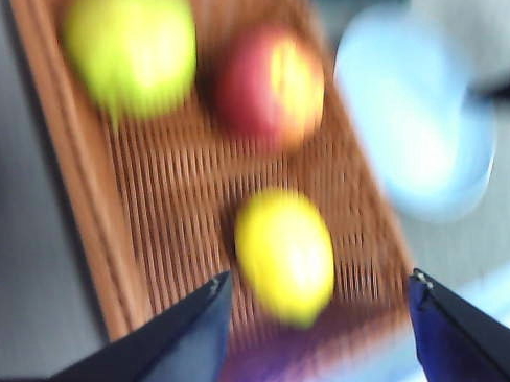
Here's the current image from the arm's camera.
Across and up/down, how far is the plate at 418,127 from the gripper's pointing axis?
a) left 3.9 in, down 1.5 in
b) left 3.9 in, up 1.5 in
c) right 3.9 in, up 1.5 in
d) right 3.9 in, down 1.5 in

d)

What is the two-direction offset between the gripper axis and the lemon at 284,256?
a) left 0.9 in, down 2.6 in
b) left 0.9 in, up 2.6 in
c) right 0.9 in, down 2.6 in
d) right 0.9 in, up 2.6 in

a)

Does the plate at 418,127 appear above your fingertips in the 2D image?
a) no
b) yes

b)

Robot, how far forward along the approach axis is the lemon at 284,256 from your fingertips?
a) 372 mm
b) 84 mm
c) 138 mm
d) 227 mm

c)

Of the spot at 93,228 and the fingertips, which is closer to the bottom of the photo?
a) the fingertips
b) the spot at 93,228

a)

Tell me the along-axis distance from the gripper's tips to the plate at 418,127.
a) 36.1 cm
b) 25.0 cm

a)

